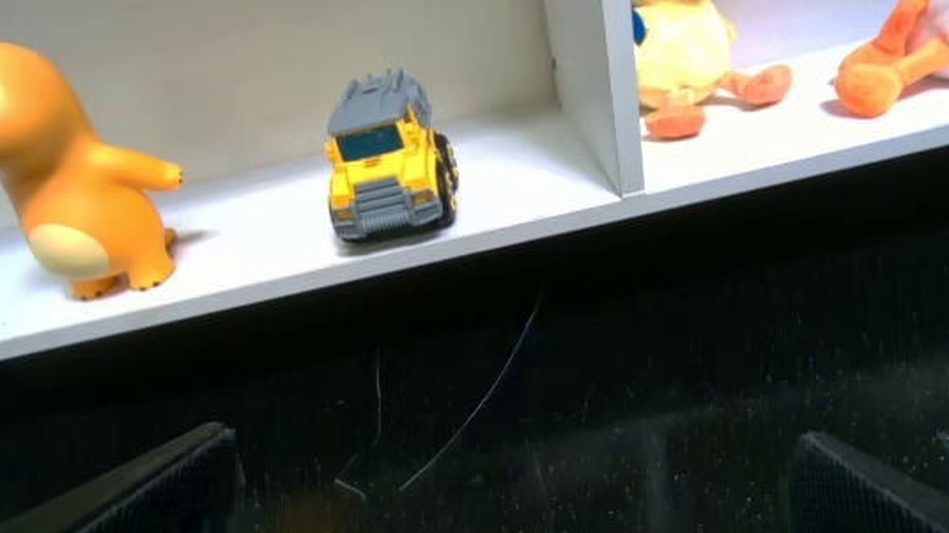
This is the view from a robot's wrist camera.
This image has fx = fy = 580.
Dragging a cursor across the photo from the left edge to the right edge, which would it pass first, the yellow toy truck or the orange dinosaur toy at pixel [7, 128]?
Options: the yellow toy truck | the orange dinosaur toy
the orange dinosaur toy
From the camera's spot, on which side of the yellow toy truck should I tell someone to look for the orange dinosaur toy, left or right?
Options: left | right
left
